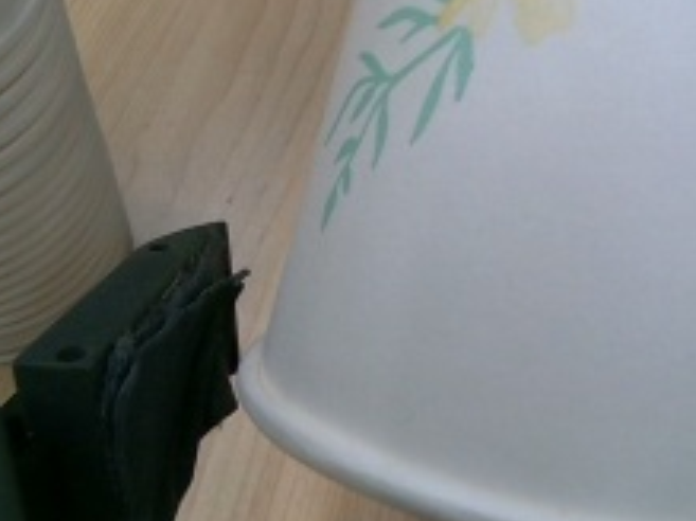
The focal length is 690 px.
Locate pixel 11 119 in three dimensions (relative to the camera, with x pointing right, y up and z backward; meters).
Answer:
(-0.063, 0.027, -0.137)

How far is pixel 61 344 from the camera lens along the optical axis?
7.0 cm

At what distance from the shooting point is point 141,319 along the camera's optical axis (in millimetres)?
75

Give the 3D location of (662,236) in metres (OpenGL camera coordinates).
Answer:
(0.024, 0.002, -0.051)

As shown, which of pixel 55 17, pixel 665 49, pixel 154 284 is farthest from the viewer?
pixel 55 17

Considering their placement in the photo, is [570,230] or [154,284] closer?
[570,230]

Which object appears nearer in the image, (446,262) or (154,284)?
(446,262)

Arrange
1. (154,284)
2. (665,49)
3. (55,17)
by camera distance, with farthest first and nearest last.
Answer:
(55,17), (154,284), (665,49)

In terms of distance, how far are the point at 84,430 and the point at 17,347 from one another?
0.142 meters

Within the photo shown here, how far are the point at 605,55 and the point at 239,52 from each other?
0.231 metres

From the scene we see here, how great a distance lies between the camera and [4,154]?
0.141 meters

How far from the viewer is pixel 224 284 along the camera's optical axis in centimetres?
8.9

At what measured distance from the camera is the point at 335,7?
283 mm

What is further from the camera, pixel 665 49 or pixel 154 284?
pixel 154 284

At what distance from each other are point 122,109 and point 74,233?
0.274 ft

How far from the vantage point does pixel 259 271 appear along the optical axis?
22.2 centimetres

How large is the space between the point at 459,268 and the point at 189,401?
1.67 inches

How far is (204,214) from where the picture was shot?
0.753 ft

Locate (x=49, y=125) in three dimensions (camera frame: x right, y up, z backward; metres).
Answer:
(-0.061, 0.028, -0.149)

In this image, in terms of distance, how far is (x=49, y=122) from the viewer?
148 millimetres

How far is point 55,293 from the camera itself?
18.7 centimetres

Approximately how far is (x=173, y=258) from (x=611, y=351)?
5.5 cm
